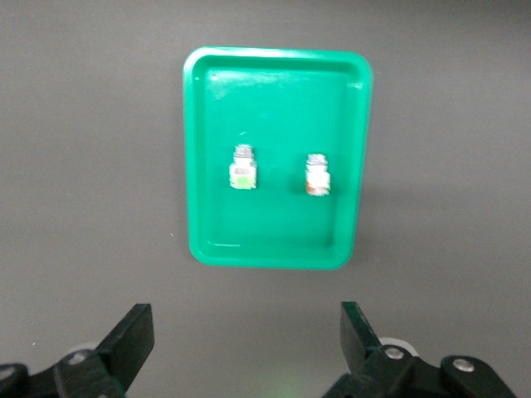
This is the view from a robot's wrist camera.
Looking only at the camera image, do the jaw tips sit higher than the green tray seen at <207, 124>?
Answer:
no
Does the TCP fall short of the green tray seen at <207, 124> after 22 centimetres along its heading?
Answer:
yes
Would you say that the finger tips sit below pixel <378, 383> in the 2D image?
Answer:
no
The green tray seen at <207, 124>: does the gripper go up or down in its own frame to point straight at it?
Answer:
up
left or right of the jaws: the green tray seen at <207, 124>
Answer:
left
